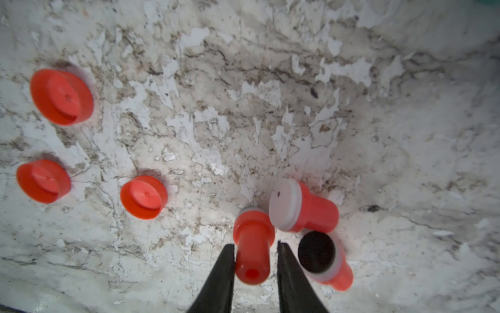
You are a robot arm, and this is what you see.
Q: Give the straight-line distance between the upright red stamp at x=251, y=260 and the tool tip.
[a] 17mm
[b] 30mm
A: a
